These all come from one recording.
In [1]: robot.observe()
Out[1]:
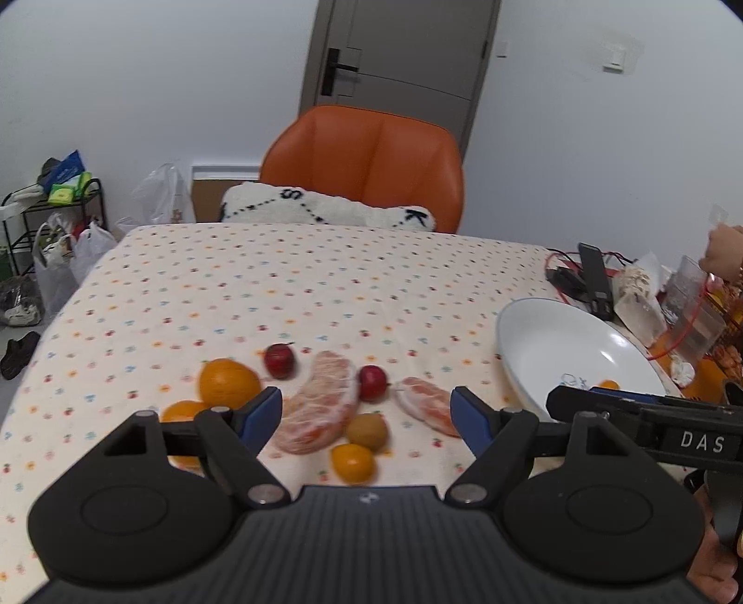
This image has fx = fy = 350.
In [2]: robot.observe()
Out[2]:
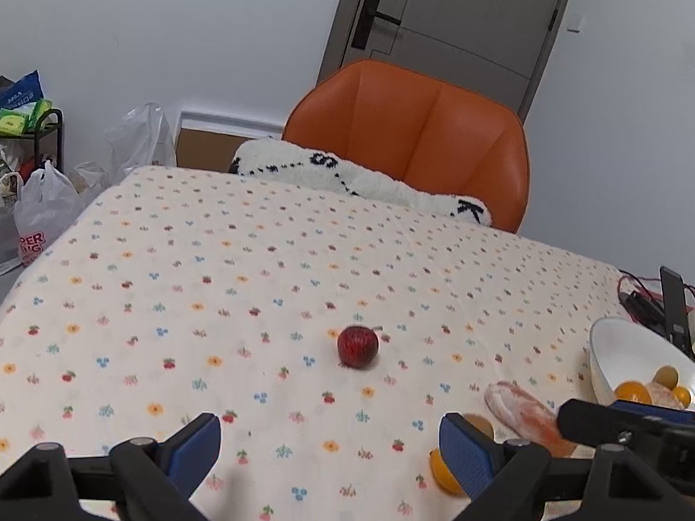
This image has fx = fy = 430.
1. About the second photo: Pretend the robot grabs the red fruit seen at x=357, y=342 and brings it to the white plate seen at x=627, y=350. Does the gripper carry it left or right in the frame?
right
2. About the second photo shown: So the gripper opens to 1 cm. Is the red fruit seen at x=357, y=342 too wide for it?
yes
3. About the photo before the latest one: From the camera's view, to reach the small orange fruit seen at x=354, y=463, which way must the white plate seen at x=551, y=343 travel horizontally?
left
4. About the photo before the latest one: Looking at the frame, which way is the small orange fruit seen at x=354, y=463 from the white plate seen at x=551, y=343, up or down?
down
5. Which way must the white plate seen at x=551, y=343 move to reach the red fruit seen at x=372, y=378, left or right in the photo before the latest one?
left
